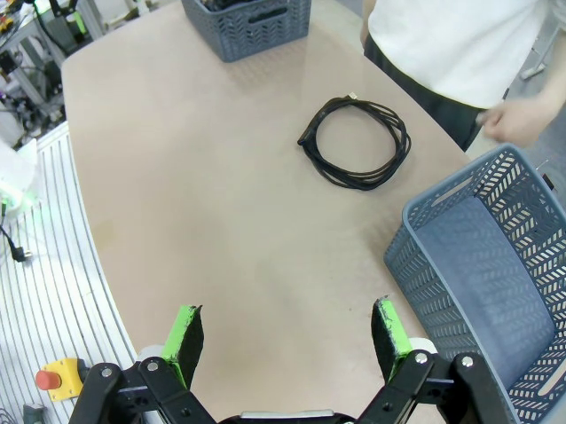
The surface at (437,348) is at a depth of 35.5 cm.
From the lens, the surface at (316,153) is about 47.6 cm away.
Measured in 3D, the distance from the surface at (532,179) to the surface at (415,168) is 18.9 cm.
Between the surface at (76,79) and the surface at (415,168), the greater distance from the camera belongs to the surface at (76,79).
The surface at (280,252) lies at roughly 42.7 cm from the camera.
